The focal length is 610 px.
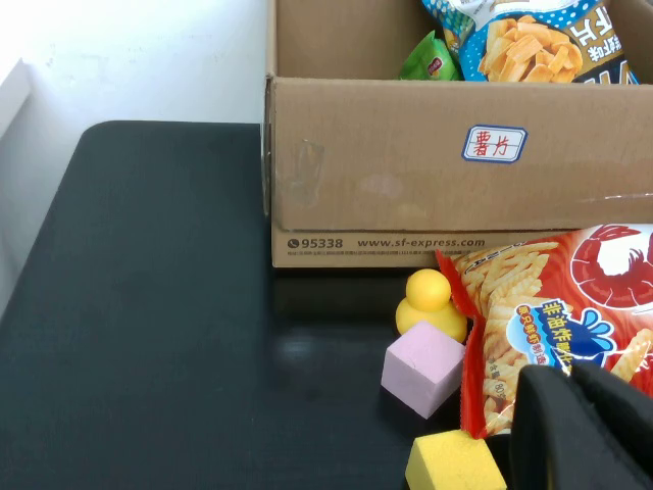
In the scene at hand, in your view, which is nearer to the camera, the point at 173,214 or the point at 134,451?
the point at 134,451

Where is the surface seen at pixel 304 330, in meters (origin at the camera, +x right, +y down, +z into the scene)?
(-0.013, 0.053, 0.425)

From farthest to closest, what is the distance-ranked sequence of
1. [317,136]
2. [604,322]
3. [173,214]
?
[173,214], [317,136], [604,322]

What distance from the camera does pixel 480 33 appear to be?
44.5 centimetres

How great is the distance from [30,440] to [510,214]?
0.337 metres

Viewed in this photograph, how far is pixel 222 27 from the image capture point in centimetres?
56.5

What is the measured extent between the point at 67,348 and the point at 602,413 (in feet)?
1.223

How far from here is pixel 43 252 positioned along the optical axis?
469 mm

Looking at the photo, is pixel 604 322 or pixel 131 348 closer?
pixel 604 322

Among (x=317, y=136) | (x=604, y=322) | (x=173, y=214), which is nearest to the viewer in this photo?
(x=604, y=322)

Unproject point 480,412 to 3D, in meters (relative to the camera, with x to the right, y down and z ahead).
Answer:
(0.084, 0.085, 0.332)

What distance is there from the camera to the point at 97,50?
57.1 cm

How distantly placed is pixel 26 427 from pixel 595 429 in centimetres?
35.0

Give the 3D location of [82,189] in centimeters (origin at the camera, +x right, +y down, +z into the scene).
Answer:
(-20.7, -5.5, 53.3)

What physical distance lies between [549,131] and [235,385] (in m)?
0.253

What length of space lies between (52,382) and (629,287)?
0.340 m

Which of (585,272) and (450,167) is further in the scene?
(450,167)

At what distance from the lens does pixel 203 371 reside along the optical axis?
1.291ft

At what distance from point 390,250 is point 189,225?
0.167 meters

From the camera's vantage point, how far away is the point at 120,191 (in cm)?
53.5

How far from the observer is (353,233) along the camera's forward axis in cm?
45.2

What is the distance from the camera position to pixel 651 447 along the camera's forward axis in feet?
0.283

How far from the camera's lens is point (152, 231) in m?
0.497
